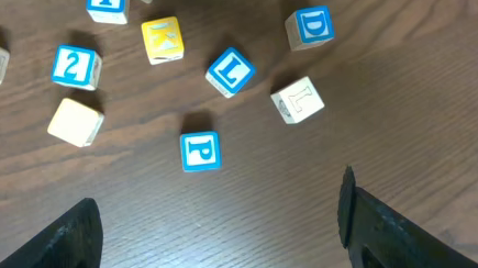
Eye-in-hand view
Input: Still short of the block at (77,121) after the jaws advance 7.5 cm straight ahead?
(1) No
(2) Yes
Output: (2) Yes
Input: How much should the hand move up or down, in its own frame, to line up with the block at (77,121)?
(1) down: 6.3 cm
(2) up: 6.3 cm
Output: (1) down: 6.3 cm
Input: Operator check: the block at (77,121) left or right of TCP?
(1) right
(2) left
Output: (2) left
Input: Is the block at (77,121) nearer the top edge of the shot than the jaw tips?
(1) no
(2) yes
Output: (2) yes
